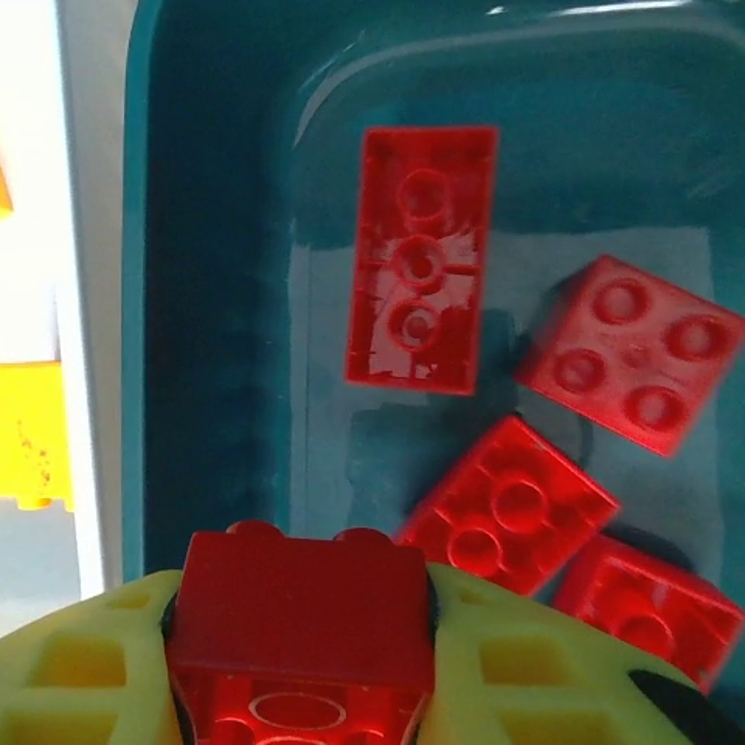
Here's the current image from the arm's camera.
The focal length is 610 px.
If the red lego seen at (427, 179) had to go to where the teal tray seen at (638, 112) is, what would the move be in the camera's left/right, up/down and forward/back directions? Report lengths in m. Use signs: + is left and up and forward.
(-0.055, 0.019, 0.005)
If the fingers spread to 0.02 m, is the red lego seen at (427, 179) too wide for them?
Yes
